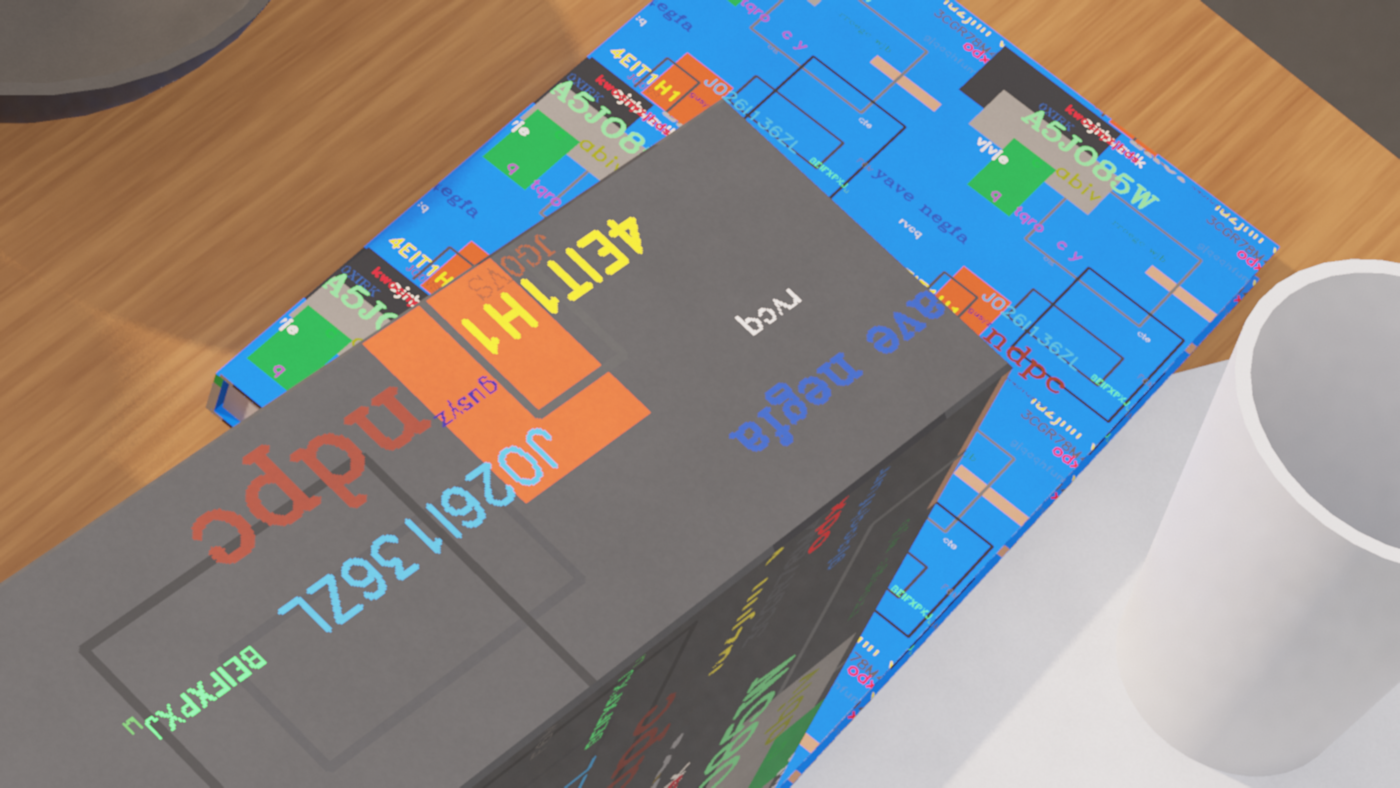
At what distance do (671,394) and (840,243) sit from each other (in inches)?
1.60

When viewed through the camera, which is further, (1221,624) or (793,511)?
(1221,624)

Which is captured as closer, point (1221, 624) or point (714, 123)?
point (714, 123)

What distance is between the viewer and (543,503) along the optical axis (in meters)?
0.561

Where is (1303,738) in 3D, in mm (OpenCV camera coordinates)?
(118, 68, 814)

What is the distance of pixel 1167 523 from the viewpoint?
2.640ft

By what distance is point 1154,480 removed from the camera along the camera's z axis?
2.840 ft

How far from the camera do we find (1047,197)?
88.6 cm

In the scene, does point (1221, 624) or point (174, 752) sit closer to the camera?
point (174, 752)

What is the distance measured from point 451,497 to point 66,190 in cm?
29.7

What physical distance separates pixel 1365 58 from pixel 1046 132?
4.730 feet

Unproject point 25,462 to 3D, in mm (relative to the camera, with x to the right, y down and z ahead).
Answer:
(-129, 13, 794)

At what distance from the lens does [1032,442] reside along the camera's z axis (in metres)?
0.846

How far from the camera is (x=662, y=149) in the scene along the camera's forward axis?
60.3cm

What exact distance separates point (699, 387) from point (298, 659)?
76 mm

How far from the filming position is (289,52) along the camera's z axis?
87.0 cm

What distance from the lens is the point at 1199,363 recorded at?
2.914 feet
